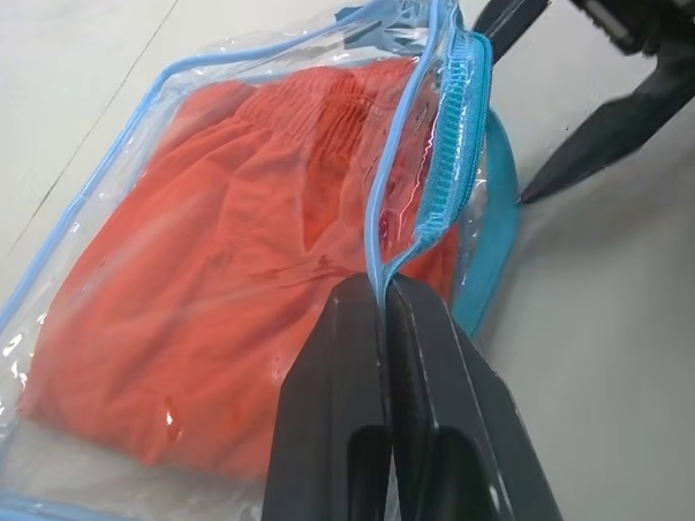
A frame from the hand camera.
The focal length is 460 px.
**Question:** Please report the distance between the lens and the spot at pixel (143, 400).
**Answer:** 14 centimetres.

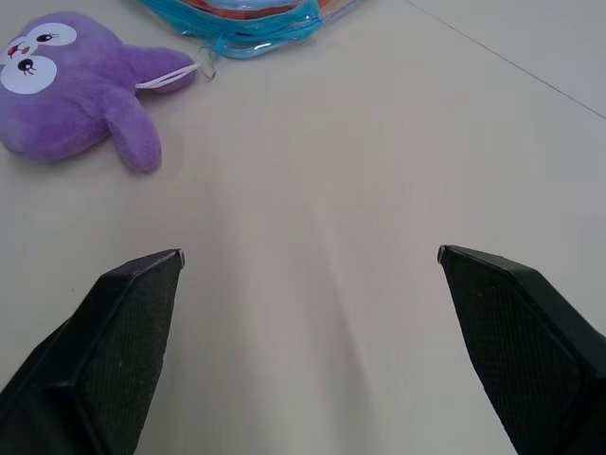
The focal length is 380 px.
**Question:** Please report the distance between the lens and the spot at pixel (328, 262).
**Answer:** 20 centimetres.

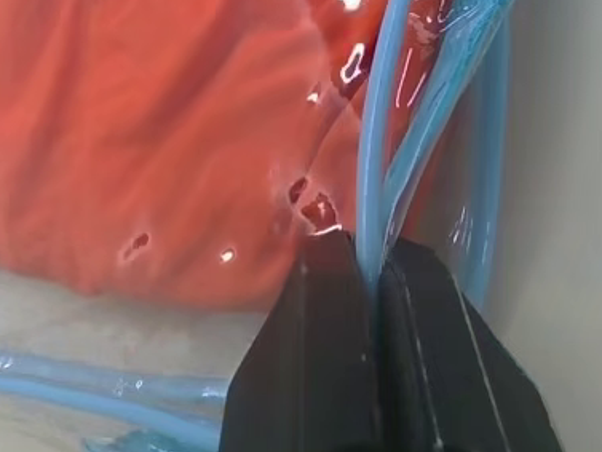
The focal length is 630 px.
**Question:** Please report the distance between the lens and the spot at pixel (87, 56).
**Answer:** 16 centimetres.

